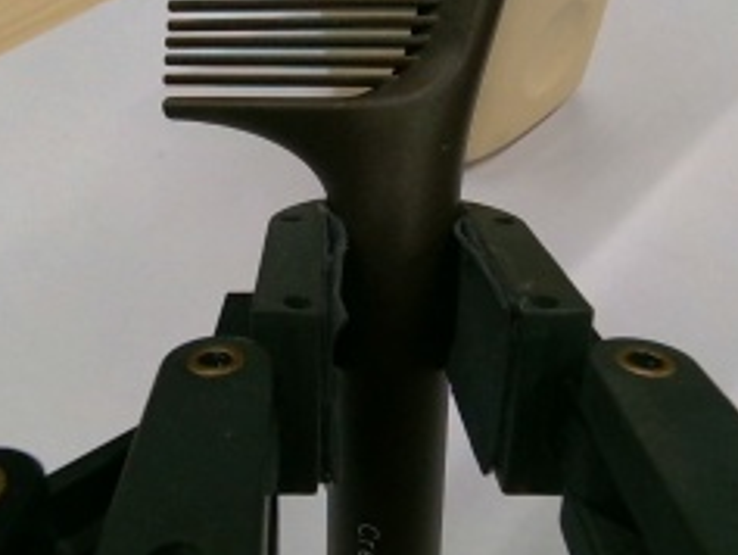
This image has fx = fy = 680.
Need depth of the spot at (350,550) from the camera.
About 10.6 cm from the camera.
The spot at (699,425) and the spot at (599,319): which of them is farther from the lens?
Probably the spot at (599,319).
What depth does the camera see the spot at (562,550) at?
It's about 17.3 cm away.
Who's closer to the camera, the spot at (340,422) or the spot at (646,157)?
That would be the spot at (340,422).
